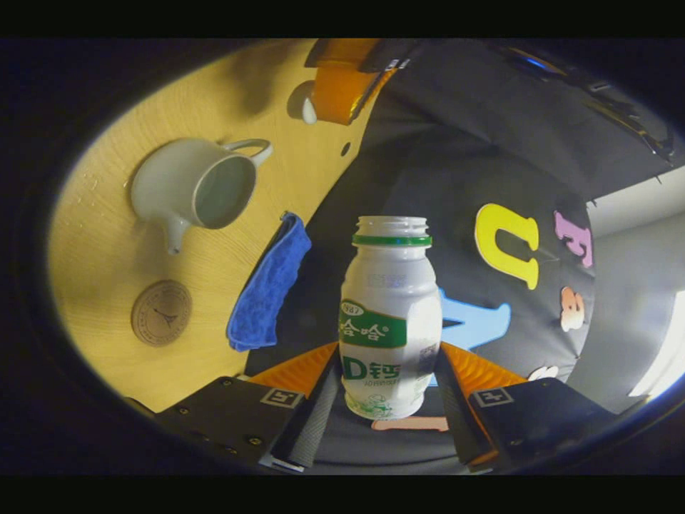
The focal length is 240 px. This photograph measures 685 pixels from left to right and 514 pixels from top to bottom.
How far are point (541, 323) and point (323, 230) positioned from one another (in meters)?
0.683

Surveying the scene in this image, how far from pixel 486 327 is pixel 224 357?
0.578 meters

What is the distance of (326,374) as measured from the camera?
10.6cm

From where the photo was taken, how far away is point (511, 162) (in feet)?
1.957

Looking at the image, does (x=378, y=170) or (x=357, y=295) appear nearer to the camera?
(x=357, y=295)

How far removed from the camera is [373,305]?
105 mm

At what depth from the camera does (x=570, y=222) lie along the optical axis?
0.556 meters

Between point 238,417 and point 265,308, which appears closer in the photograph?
point 238,417

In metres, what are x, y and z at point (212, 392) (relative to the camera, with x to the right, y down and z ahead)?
(-0.058, 0.060, 0.069)

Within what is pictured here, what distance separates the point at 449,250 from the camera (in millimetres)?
580

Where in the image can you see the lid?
(309, 109)

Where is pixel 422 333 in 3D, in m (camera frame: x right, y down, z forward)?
(0.039, 0.043, 0.106)

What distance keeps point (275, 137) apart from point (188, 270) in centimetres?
22.2

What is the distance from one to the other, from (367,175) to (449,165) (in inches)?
10.48

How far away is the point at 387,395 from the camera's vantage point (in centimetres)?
10.9

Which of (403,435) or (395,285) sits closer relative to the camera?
(395,285)

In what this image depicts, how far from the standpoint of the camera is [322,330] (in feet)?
1.646

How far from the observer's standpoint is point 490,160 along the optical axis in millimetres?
617
